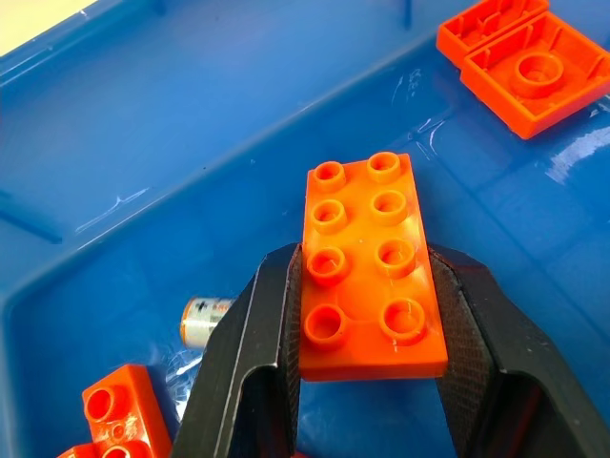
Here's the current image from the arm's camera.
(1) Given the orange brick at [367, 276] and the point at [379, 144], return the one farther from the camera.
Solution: The point at [379, 144] lies farther out.
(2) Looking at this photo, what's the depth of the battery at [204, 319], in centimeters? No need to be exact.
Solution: Roughly 11 cm from the viewpoint.
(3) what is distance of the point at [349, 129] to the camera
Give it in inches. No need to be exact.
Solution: It's about 5 in away.
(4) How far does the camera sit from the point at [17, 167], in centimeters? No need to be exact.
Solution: The point at [17, 167] sits about 10 cm away.
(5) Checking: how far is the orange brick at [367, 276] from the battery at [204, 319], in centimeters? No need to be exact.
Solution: 5 cm
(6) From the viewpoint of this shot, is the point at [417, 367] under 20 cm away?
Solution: Yes
